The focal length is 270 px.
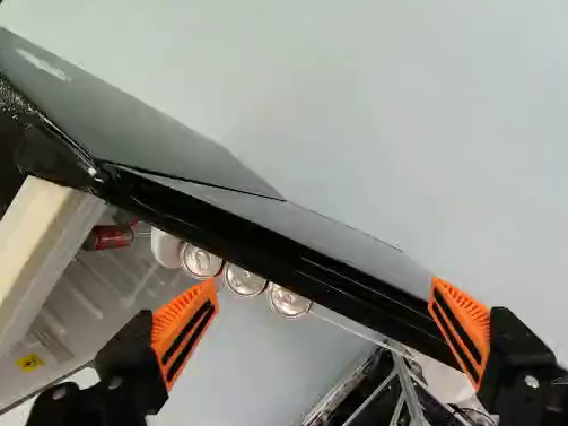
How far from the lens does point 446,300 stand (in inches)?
5.59

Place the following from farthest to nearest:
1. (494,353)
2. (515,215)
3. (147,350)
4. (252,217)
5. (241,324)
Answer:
(241,324), (515,215), (252,217), (147,350), (494,353)

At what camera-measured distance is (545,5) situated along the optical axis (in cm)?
83.7

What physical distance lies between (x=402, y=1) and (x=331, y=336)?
127.5 cm

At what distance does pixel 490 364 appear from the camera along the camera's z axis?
101 millimetres

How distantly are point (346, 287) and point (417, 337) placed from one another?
0.073m

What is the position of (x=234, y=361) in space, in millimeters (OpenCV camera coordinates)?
(-199, 606, 1110)

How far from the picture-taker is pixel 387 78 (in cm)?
97.2

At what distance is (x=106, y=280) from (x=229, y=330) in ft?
1.722

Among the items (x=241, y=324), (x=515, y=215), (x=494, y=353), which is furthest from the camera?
(x=241, y=324)

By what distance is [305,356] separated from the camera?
3.376ft

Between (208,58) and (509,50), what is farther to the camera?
(208,58)

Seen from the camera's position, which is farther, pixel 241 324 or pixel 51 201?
pixel 241 324

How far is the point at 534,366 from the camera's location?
0.309 ft

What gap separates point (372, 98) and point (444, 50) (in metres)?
0.304

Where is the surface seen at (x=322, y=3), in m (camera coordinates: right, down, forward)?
(0.149, -0.789, 1.043)

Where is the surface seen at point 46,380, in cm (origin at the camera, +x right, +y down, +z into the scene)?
(-39.6, 28.2, 48.6)

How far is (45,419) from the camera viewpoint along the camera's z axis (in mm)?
99

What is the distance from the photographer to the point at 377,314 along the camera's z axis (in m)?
0.220

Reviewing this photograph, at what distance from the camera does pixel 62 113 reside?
324 mm

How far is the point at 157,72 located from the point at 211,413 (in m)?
1.428

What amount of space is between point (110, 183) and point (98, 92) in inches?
13.79

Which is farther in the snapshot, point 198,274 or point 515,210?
point 515,210
